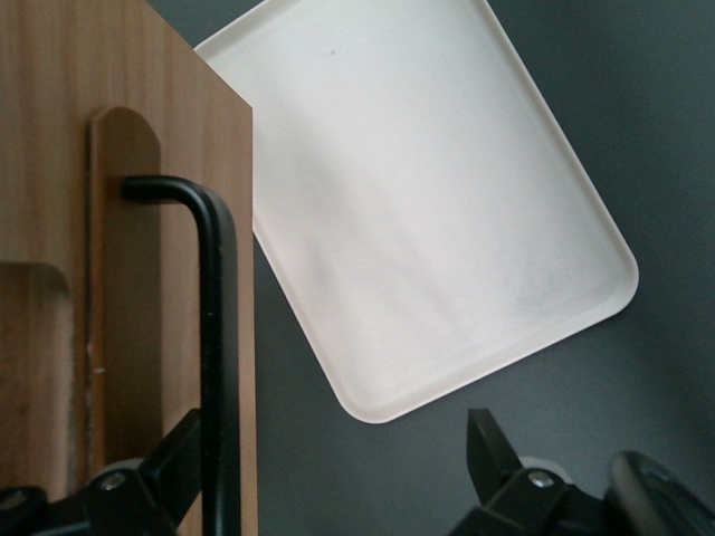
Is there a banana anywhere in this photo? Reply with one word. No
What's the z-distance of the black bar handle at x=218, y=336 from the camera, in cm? about 12 cm
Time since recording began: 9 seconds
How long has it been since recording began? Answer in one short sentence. It has been 9 seconds since recording began.
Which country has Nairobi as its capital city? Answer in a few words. Kenya, in East Africa
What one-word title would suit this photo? Workspace
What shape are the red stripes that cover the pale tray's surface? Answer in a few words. It's plain, with no red stripes
